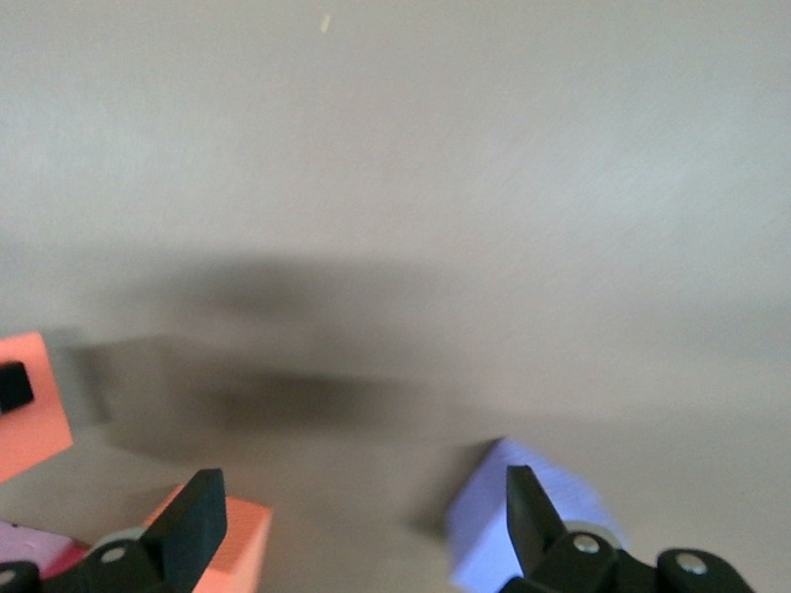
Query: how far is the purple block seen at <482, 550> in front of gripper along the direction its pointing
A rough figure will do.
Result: ~5 cm
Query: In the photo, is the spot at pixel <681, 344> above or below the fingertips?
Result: above
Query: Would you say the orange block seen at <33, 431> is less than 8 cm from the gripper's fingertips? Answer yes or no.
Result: no
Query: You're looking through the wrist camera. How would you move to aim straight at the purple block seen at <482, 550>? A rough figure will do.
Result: 5 cm right / 7 cm down
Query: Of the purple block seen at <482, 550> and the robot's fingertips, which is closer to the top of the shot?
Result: the robot's fingertips
